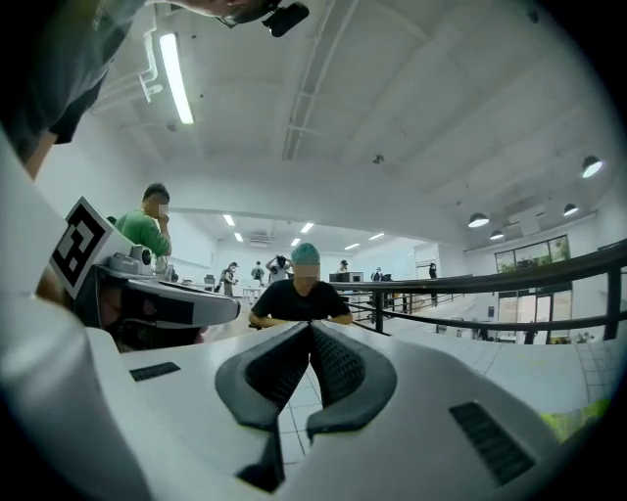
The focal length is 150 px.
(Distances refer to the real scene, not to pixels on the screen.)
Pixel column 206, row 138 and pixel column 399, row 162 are 3.96 meters apart.
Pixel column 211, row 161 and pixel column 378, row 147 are 3.27 meters apart.
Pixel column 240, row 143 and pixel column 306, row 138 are 1.22 meters apart.
